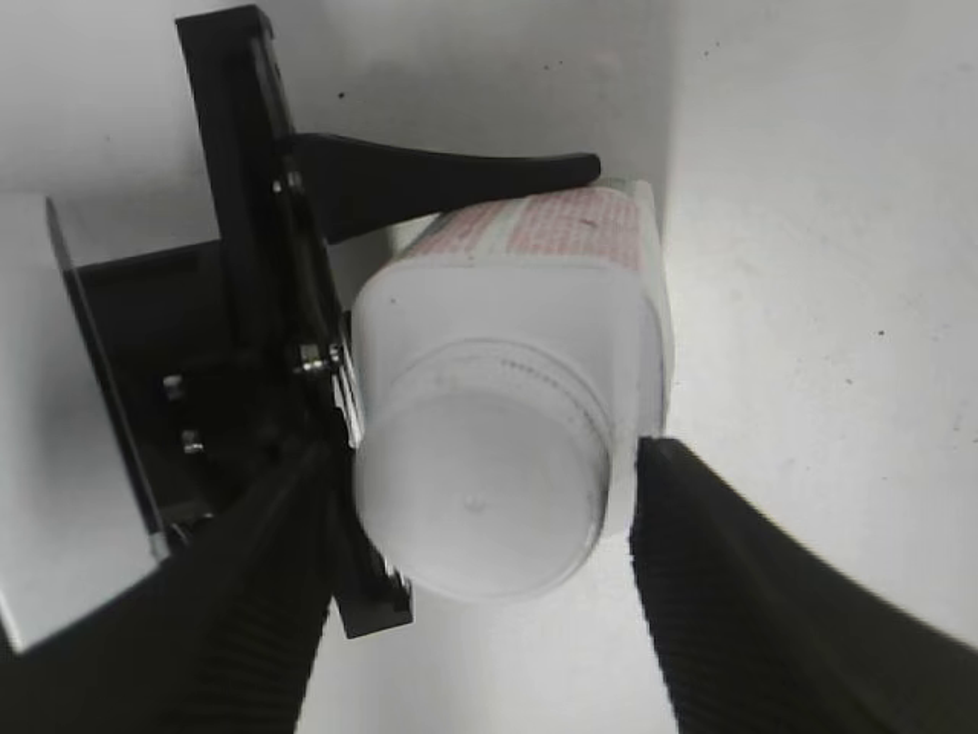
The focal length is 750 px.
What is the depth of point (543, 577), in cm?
10.9
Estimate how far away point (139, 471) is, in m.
0.11
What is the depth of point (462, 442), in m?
0.10
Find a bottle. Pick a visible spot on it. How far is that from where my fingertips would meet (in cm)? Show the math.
Where the fingertips would meet: at (485, 496), depth ~ 12.1 cm
Bottle: at (514, 335), depth ~ 11.8 cm
Ahead = object depth - fingertip depth = 11.8 - 12.1 = -0.3 cm
Right of the fingertips ~ 0.5 cm
Down from the fingertips ~ -2.6 cm
Distance = sqrt(ahead**2 + right**2 + down**2) = sqrt((-0.3)**2 + 0.5**2 + (-2.6)**2) = 2.7 cm
